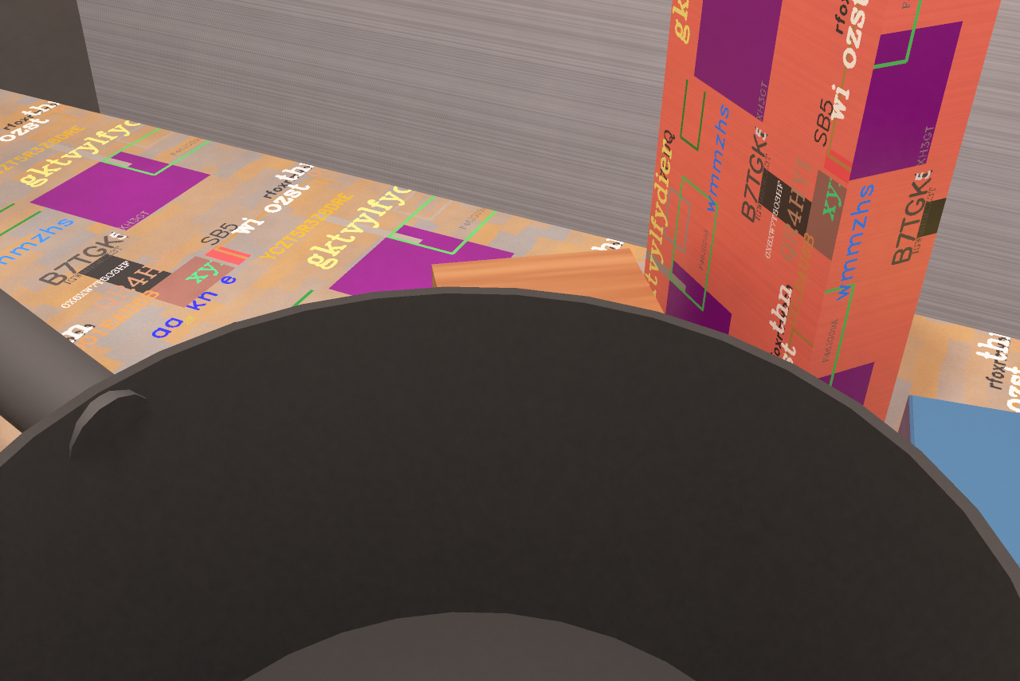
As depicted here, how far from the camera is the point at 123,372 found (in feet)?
0.792

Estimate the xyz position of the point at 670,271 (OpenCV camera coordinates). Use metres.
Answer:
(0.057, -0.024, 0.396)

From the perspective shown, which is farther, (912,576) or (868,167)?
(868,167)

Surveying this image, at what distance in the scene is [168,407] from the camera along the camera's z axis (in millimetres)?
252

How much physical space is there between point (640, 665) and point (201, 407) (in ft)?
0.476

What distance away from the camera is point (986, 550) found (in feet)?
0.670

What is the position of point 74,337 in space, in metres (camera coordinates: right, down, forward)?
(-0.175, -0.001, 0.448)

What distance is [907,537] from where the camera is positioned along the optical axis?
229 millimetres

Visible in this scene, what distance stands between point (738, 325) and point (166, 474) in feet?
0.621

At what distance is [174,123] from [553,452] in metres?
0.659

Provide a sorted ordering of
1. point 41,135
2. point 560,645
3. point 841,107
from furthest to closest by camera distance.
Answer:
point 41,135
point 560,645
point 841,107

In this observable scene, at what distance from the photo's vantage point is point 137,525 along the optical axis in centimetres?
25.8

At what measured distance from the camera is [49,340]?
0.808 feet

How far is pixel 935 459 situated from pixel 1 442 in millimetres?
309

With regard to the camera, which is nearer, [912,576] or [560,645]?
[912,576]

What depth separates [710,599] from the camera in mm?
295

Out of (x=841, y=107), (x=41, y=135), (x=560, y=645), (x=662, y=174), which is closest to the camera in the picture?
(x=841, y=107)

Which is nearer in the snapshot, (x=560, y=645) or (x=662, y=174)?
(x=560, y=645)

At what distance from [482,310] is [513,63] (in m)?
0.465

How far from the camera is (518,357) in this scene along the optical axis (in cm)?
27.9

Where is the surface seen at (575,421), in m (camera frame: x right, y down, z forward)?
(0.017, 0.021, 0.287)

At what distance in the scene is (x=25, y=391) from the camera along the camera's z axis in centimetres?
23.8
